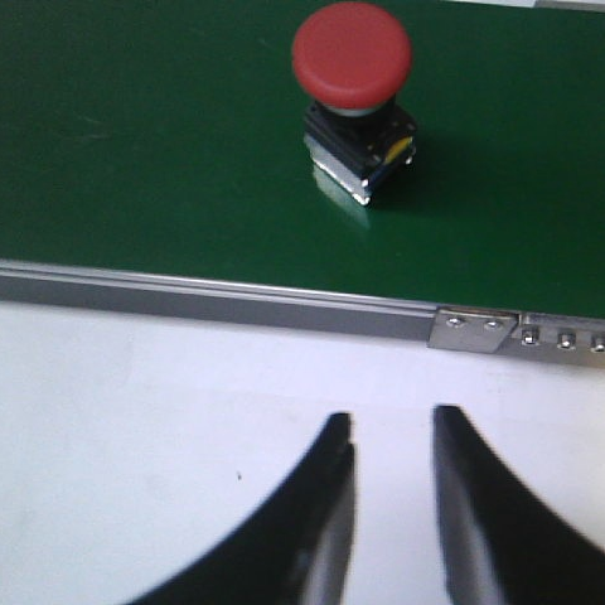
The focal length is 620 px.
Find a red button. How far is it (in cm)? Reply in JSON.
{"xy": [352, 53], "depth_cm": 19.0}
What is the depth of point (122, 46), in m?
0.282
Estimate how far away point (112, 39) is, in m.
0.282
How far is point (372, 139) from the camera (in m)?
0.231
